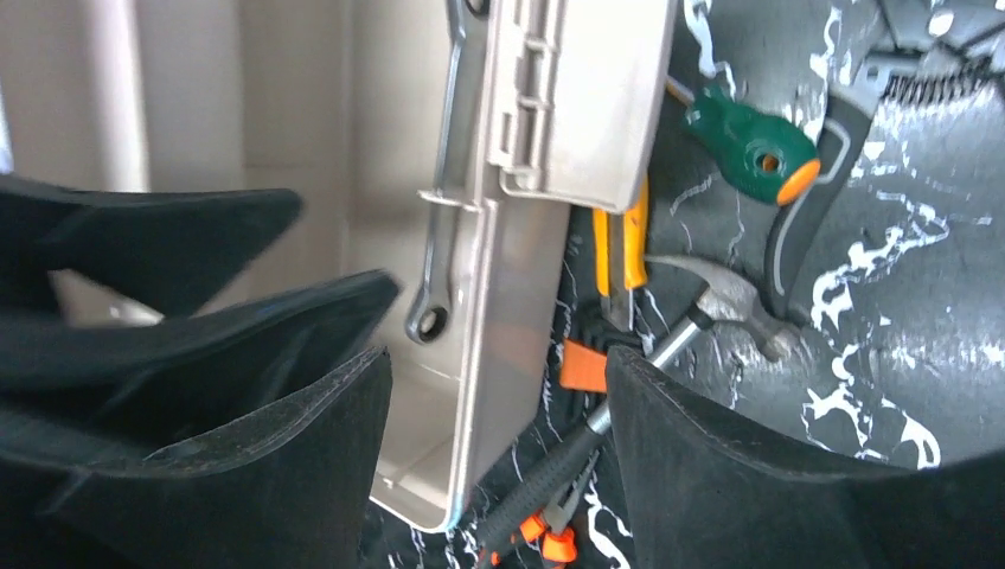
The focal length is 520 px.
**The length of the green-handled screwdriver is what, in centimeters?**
6.0 cm

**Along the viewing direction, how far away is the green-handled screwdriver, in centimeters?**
21.5 cm

